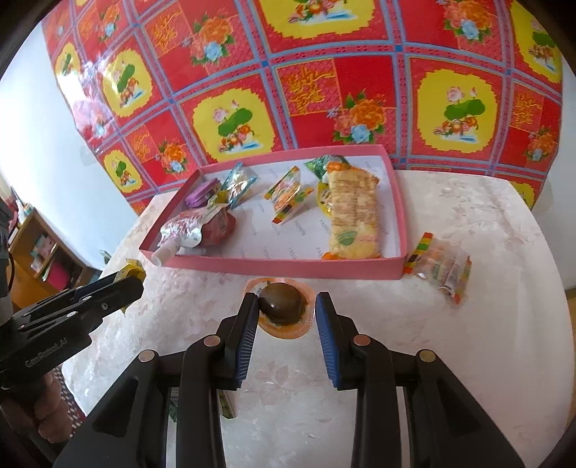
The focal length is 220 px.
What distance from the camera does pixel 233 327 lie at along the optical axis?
3.47 inches

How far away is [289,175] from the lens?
9.23 inches

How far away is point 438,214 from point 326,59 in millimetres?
200

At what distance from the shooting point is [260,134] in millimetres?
267

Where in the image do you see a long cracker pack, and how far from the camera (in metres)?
(355,220), 0.172 metres

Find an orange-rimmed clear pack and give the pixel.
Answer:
(281, 306)

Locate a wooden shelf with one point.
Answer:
(32, 248)

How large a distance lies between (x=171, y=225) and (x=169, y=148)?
0.177 meters

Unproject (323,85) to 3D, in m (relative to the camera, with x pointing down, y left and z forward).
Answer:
(-0.174, -0.039, 0.200)

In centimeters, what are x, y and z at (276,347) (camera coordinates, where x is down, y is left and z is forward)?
(7.9, 0.9, 15.1)

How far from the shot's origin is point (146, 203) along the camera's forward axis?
1.390 feet

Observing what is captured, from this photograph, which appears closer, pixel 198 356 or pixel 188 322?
pixel 198 356

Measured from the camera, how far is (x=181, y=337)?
0.173m

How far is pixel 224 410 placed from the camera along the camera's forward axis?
0.396ft

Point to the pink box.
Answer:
[288, 268]

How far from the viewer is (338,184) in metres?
0.190

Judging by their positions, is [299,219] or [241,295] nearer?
[241,295]

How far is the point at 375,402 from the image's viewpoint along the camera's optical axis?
1.85 inches

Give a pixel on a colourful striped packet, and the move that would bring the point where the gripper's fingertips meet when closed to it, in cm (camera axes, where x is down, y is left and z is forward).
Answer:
(441, 266), offset (-1.8, -11.3, 0.6)

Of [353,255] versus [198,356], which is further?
[353,255]

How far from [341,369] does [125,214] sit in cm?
66.6

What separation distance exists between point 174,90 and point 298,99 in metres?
0.173
